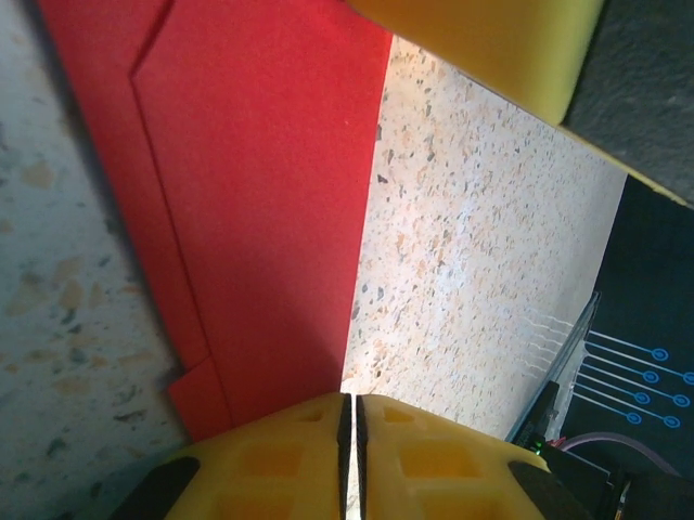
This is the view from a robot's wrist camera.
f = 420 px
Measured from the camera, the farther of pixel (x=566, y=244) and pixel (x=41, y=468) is pixel (x=566, y=244).
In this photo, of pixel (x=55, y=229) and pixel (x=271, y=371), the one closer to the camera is pixel (x=55, y=229).
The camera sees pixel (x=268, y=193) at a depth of 6 centimeters.
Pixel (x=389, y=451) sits 7 centimeters from the camera.
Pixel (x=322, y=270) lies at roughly 8 centimeters from the camera.
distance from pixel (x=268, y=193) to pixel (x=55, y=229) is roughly 3 centimeters
